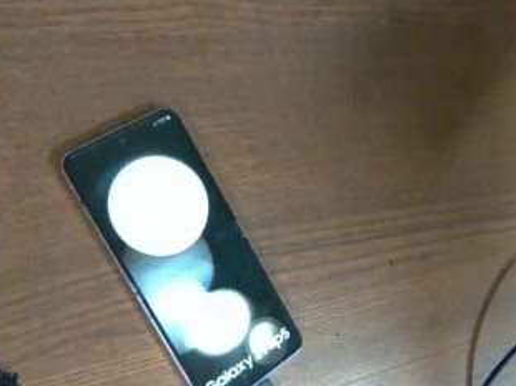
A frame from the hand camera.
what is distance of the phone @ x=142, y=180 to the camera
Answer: 30.1 cm
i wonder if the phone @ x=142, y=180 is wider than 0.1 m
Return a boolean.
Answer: False
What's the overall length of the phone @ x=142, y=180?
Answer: 16.6 cm
